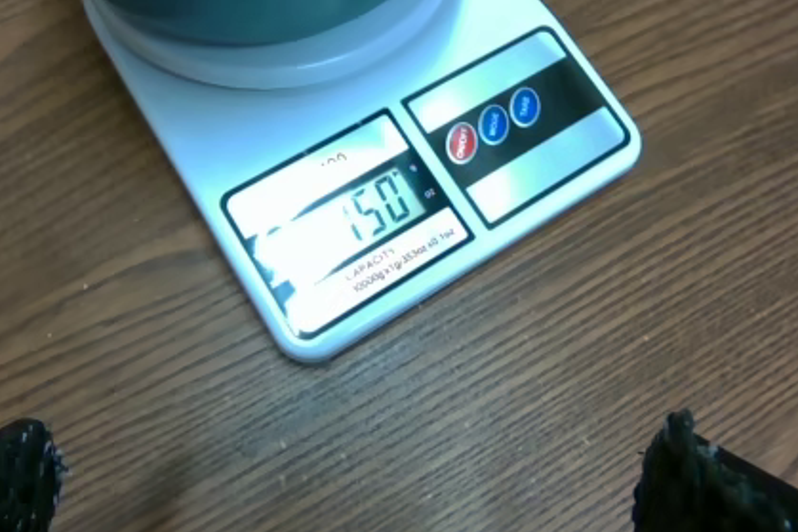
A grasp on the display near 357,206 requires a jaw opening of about 6.7 cm.
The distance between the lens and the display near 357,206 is 20.8 cm.
